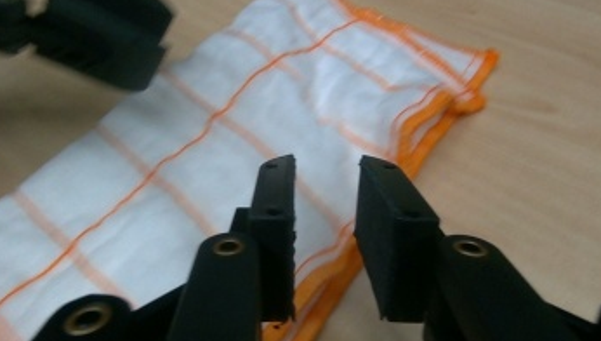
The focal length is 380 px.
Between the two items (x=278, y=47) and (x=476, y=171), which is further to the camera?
(x=278, y=47)

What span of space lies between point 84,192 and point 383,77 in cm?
15.9

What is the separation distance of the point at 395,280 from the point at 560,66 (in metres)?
0.214

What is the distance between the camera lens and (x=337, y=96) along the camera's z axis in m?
0.198

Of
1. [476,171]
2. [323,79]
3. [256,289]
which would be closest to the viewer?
[256,289]

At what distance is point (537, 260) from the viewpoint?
0.153 m

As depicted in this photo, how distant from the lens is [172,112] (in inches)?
7.18

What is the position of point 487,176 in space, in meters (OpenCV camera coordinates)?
(0.086, 0.003, 0.177)

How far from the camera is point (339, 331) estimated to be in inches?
5.41

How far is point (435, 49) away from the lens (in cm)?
22.2

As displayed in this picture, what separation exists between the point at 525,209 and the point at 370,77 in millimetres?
98

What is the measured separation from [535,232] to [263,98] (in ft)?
0.448

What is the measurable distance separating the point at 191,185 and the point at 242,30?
0.097 m

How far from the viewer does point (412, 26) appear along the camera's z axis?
241mm

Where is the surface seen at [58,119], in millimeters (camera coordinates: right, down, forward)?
(-131, -28, 199)

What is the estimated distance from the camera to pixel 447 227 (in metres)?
0.162

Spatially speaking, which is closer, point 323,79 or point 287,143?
point 287,143

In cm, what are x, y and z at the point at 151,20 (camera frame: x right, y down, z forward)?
(-6.1, -6.2, 15.4)

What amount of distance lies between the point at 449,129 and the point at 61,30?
0.174m

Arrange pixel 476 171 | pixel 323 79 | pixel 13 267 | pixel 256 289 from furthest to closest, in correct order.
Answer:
pixel 323 79, pixel 476 171, pixel 13 267, pixel 256 289

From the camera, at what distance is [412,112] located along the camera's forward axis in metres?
0.185

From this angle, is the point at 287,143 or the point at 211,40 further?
the point at 211,40

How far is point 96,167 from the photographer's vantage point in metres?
0.170
